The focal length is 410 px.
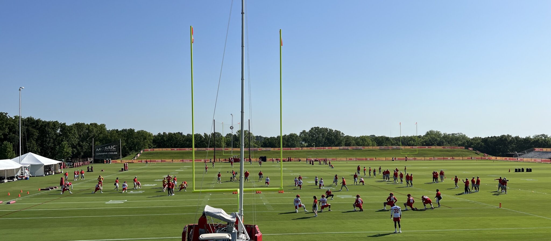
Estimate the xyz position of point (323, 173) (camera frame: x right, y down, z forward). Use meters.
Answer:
(6.74, 7.43, 56.72)

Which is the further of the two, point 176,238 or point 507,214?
point 507,214

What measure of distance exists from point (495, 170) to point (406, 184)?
2858 cm

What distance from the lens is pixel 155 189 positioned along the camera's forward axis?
1500 inches

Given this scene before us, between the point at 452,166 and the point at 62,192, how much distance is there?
63.2 m

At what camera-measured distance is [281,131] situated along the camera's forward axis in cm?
1648

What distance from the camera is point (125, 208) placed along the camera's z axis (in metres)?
26.6

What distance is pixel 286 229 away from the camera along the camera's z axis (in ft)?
65.0

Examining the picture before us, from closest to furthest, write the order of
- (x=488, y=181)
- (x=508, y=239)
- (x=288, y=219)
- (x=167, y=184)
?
(x=508, y=239), (x=288, y=219), (x=167, y=184), (x=488, y=181)

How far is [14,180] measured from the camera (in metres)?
49.0

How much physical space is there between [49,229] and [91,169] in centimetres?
5092

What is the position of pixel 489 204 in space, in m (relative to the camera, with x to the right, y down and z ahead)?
(14.59, 5.72, 27.70)

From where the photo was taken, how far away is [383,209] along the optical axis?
1006 inches

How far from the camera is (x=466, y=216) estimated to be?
909 inches

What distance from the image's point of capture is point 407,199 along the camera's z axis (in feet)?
88.7

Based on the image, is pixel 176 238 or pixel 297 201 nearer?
pixel 176 238

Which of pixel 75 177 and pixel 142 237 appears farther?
pixel 75 177

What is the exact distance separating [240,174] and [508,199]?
25320 mm

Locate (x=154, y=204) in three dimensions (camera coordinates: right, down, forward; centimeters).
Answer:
(-843, 584, 2839)

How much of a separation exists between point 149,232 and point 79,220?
5.78 metres

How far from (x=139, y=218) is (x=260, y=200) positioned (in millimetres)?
9790

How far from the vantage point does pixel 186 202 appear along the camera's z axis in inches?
1159

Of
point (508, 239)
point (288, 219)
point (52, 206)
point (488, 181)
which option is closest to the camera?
point (508, 239)
